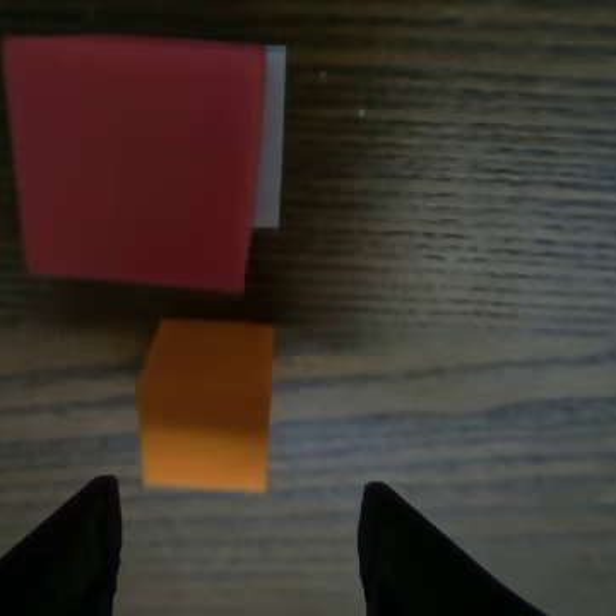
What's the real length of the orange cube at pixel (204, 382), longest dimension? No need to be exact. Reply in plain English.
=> 3 centimeters, roughly.
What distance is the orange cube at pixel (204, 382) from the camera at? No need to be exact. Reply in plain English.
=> About 11 centimeters.
